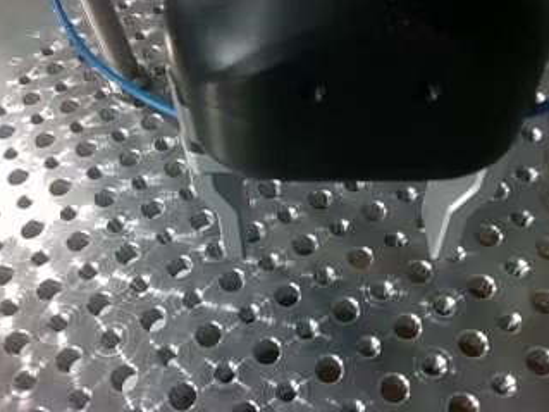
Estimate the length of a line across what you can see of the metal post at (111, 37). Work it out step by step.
Physical size: about 1.1 cm
Edge pixels: (98, 43), (123, 32)
Apparent size = sqrt((123 - 98)^2 + (43 - 32)^2) = 27 px
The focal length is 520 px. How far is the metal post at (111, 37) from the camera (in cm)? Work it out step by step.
Distance = focal length * physical size / apparent size = 520 * 1.1 / 27 = 21.2 cm
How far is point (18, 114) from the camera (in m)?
0.231
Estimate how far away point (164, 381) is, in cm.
16.3
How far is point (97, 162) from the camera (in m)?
0.213
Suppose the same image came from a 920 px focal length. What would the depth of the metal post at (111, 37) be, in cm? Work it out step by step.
Distance = focal length * physical size / apparent size = 920 * 1.1 / 27 = 37.5 cm
